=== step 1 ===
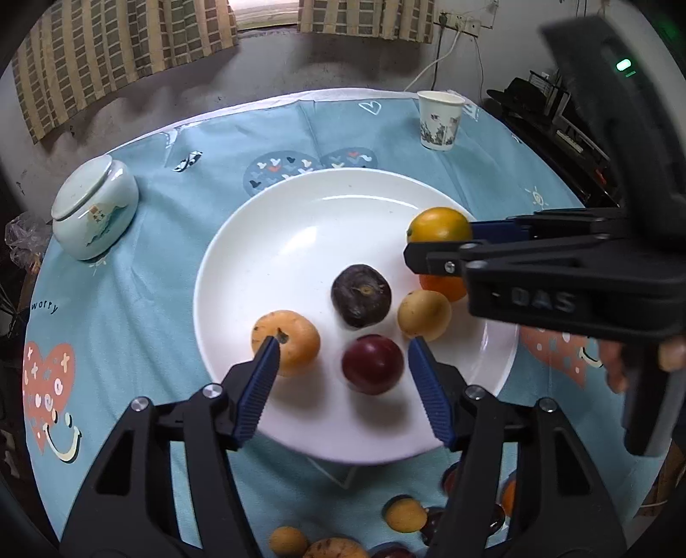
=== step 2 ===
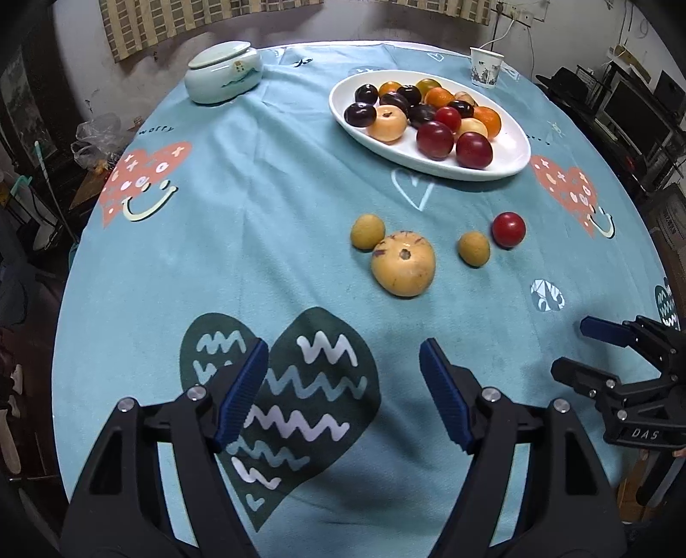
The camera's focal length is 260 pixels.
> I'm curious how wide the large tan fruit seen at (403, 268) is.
Probably around 43 mm.
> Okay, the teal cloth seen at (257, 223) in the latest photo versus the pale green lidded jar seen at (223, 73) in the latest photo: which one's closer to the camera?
The teal cloth is closest.
